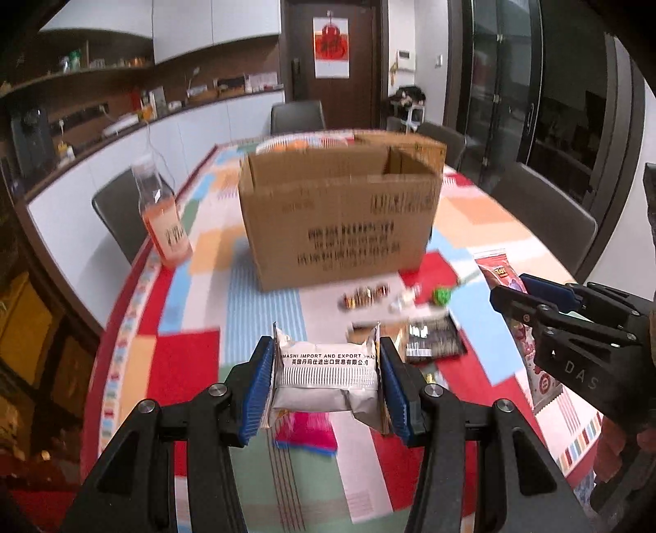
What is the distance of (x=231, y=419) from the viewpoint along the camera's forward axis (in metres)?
0.07

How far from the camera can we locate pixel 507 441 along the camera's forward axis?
0.148 ft

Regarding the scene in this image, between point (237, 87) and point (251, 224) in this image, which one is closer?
point (251, 224)

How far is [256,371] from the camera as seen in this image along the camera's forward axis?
3.37 inches

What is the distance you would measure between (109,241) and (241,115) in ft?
4.59

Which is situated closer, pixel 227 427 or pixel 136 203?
pixel 227 427

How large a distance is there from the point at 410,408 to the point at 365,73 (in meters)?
2.76

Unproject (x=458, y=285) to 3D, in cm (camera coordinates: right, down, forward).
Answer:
(20.0, 1.0, 33.9)

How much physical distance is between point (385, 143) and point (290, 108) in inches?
51.30

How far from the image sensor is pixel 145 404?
0.06m

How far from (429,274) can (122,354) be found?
46.3 cm

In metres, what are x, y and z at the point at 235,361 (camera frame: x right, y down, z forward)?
(-0.102, 0.094, 0.264)

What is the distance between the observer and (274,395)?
10.0 centimetres

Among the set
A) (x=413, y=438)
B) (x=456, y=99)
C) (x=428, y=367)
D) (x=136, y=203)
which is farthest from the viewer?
(x=456, y=99)

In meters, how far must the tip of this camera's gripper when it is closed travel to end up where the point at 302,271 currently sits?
0.19

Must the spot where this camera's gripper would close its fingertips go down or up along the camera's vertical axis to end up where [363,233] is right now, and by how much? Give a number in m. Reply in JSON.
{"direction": "up", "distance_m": 0.089}

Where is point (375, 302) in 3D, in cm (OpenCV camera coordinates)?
(6.6, 3.1, 32.2)

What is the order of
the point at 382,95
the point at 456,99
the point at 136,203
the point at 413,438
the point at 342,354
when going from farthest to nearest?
1. the point at 382,95
2. the point at 456,99
3. the point at 136,203
4. the point at 342,354
5. the point at 413,438

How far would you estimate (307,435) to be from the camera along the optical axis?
188 mm

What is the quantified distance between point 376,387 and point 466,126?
2.18 m

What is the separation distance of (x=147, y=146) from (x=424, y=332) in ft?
5.54

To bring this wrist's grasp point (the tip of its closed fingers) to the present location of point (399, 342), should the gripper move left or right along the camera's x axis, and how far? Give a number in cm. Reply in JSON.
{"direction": "right", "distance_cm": 7.0}

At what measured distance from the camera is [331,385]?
9.5 centimetres

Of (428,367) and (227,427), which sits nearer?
(227,427)

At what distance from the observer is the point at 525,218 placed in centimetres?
54.2

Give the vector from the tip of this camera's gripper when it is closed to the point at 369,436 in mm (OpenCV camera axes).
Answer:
(42, 115, 73)

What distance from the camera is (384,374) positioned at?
3.72 inches
